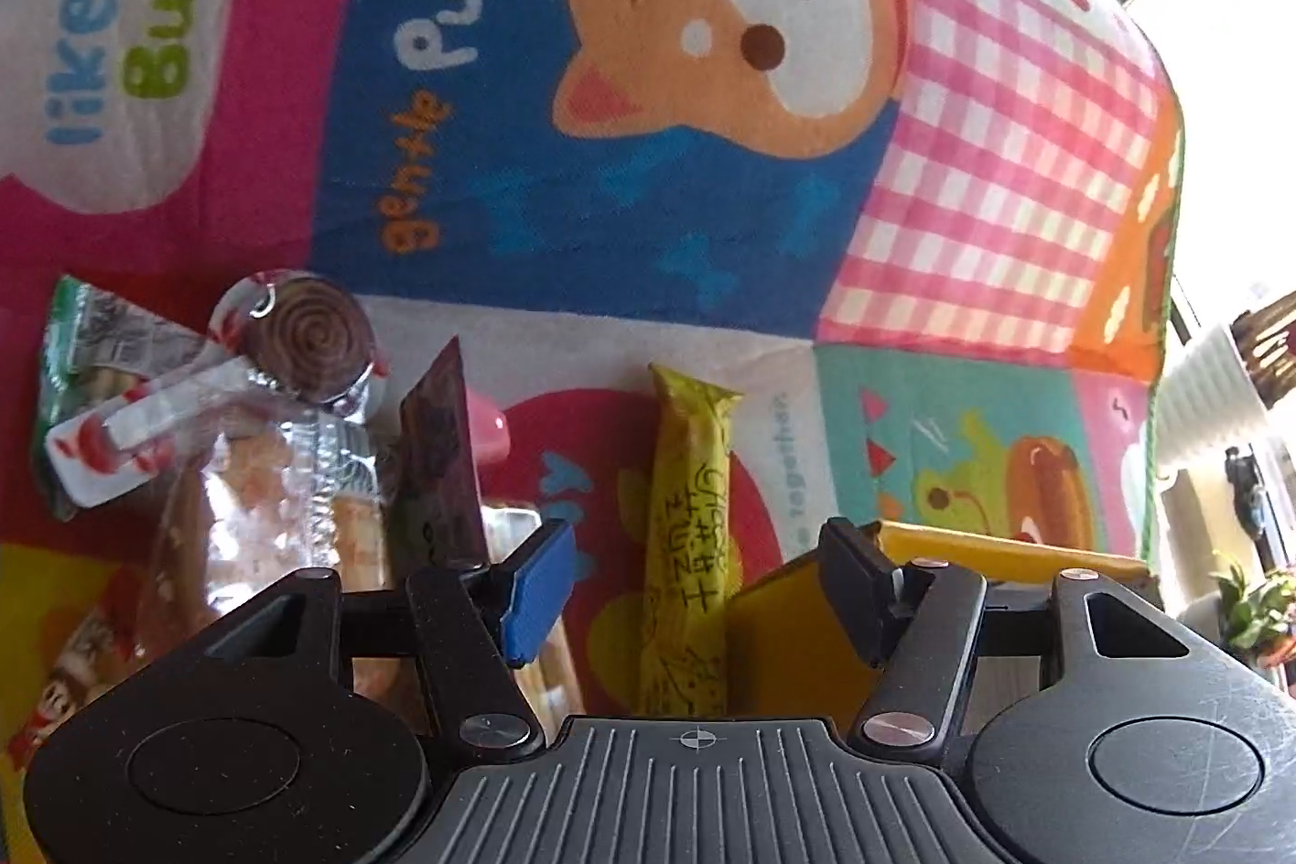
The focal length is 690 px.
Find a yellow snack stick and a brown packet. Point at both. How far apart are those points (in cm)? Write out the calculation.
Yellow snack stick: at (688, 532), depth: about 21.1 cm
Brown packet: at (441, 468), depth: about 17.0 cm
Gap across the image: about 6.9 cm
Depth gap = 21.1 - 17.0 = 4.1 cm
Straight-line distance = sqrt(gap across the image^2 + depth gap^2) = sqrt(6.9^2 + 4.1^2) = 8.0 cm
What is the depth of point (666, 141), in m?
0.220
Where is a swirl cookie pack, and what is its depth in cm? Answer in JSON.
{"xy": [313, 340], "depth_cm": 17.4}
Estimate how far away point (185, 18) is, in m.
0.140
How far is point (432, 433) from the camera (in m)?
0.176
